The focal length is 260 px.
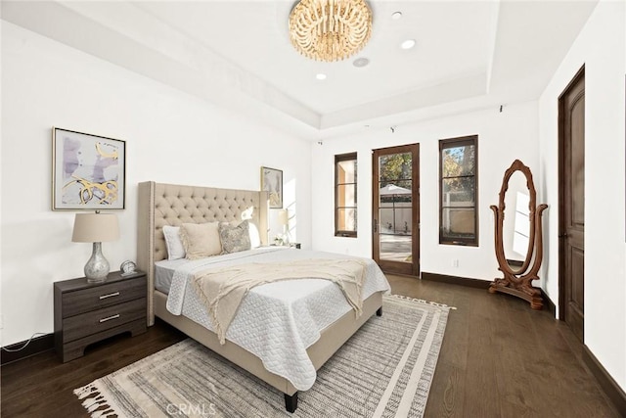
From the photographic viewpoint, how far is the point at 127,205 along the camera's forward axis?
2736 mm

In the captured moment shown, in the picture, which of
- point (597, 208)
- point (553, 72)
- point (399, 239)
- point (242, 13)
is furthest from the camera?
point (399, 239)

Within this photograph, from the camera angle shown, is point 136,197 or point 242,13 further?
point 136,197

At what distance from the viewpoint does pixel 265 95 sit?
3531mm

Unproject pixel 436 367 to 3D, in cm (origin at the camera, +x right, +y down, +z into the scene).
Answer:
(93, 119, 194)

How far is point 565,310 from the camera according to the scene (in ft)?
8.57

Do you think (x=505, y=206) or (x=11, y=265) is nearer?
(x=11, y=265)

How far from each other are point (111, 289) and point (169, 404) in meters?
1.21

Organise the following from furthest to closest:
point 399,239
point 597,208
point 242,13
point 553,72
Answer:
1. point 399,239
2. point 553,72
3. point 242,13
4. point 597,208

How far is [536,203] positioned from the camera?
339 cm

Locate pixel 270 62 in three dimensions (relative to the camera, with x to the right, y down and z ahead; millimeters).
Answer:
(-502, -1730, 3053)

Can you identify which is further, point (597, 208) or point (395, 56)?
point (395, 56)

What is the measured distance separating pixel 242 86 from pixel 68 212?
221cm

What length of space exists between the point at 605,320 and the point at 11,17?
4.76 m

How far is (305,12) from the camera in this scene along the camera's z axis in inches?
79.4

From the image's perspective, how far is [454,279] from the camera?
4012 mm

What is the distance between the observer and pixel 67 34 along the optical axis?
2133 mm

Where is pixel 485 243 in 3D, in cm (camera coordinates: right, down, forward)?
(254, 50, 381)

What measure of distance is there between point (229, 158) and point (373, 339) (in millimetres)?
3017

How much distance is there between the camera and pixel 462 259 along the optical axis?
3.97 metres

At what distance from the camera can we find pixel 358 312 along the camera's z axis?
86.5 inches

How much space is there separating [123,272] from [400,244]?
13.1ft

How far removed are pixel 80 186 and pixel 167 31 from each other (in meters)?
1.65
